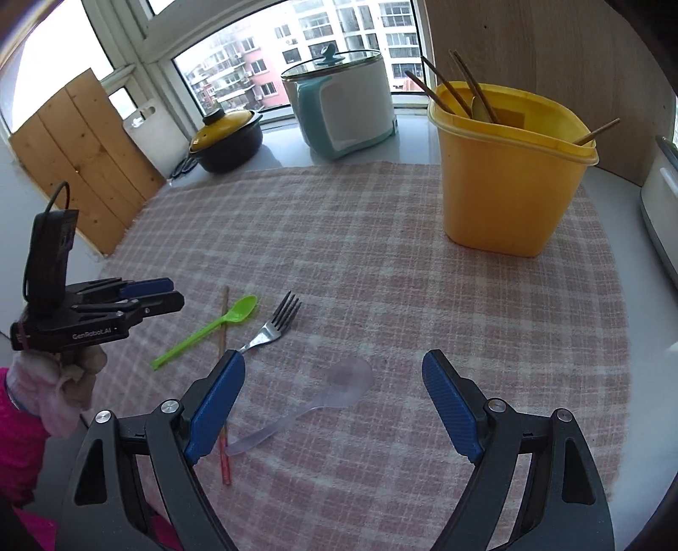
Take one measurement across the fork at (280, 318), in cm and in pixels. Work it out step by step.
Physical size ≈ 6.5 cm
Opposite edges: (256, 347), (298, 298)
Size in the image = sqrt((298 - 256)^2 + (347 - 298)^2) = 65 px
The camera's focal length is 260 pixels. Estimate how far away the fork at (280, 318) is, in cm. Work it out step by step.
Depth = focal length * physical size / size in the image = 260 * 6.5 / 65 = 26.0 cm
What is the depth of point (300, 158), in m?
0.42
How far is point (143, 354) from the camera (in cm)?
27.9
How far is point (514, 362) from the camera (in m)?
0.17
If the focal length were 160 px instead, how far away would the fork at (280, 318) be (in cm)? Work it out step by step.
Depth = focal length * physical size / size in the image = 160 * 6.5 / 65 = 16.0 cm
